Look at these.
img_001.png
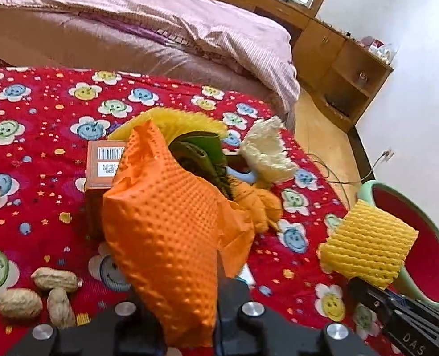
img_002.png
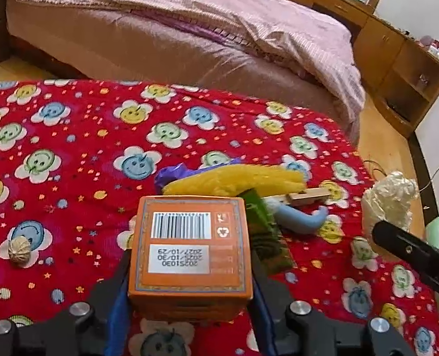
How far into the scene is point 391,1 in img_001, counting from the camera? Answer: Around 2364 mm.
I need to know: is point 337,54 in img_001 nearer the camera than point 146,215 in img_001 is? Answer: No.
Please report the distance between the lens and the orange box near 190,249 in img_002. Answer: Around 97 mm.
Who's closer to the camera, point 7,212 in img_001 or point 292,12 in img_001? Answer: Point 7,212 in img_001.
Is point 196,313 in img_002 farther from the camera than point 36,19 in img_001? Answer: No.
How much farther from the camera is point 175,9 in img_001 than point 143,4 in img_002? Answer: 283 mm.
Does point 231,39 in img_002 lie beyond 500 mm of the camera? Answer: Yes.
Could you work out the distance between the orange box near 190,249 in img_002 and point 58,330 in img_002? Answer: Around 54 mm.
